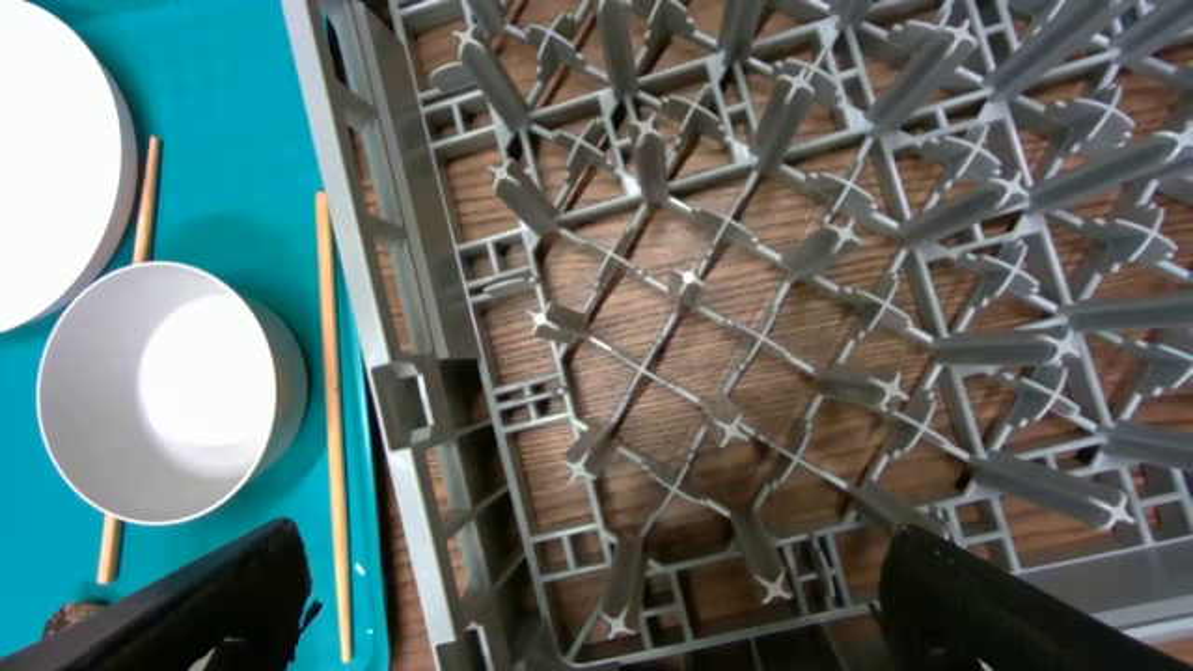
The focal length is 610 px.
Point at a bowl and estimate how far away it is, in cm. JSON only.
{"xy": [172, 379], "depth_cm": 31.2}
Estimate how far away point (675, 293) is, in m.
0.278
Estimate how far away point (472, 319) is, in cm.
29.0
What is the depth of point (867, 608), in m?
0.258
